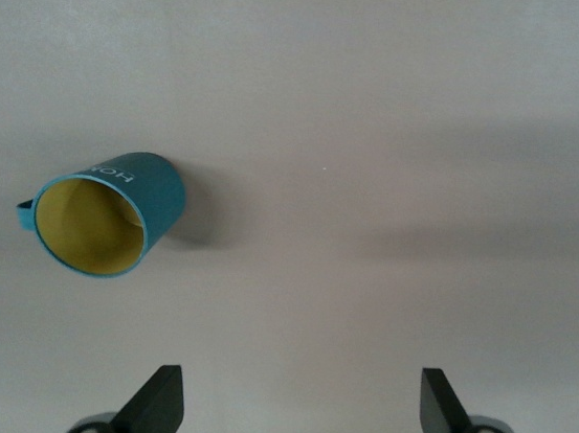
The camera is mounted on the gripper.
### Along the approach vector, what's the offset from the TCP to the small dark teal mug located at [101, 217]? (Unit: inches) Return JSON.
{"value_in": 8.5}

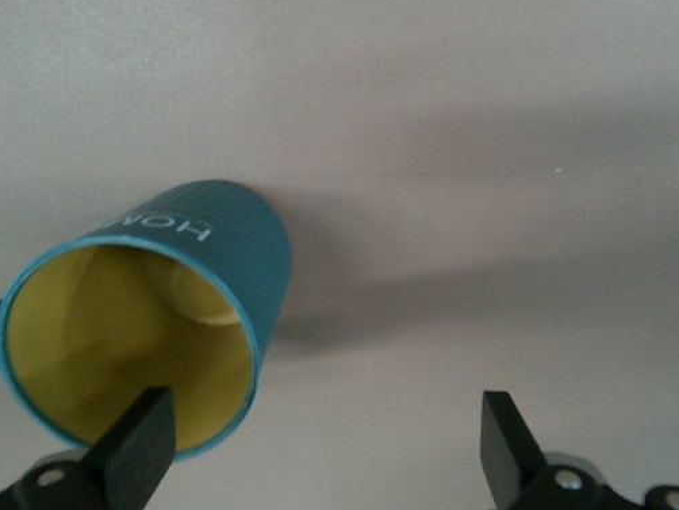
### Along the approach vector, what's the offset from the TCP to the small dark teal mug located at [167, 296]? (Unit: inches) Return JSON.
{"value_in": 4.1}

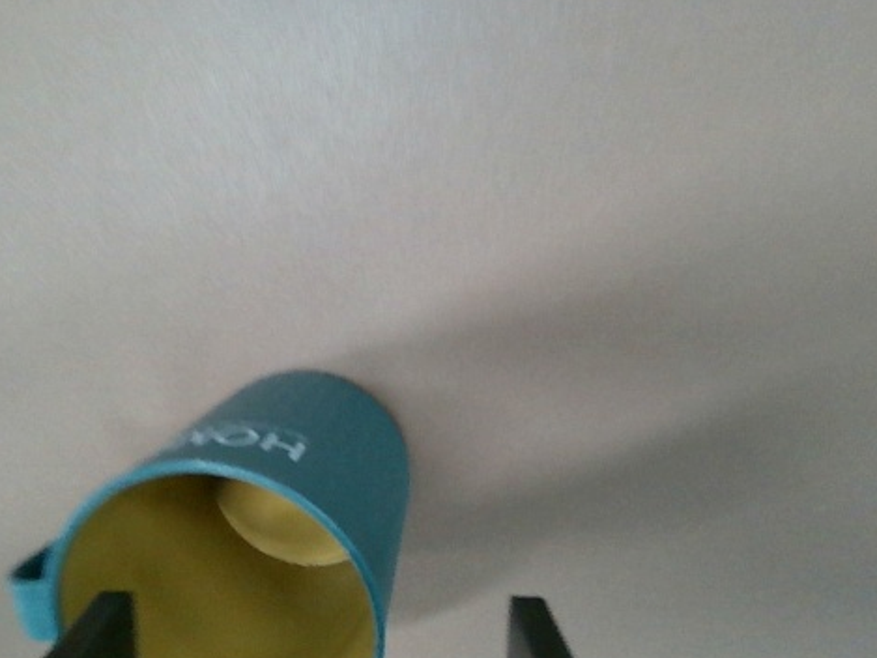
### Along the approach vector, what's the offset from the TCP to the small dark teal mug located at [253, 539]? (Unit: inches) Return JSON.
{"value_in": 3.7}

